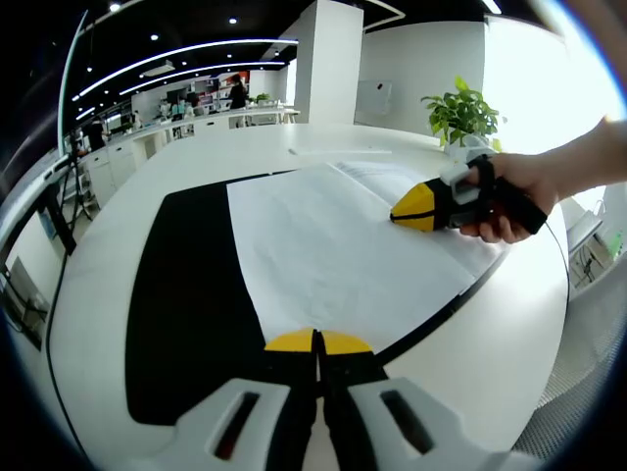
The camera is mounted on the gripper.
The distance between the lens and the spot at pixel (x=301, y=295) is 14 cm.
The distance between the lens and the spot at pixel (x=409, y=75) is 210 cm.
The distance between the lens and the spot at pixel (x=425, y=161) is 52 cm.
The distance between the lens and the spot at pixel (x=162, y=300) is 13 cm.
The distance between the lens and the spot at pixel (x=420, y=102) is 215 cm.
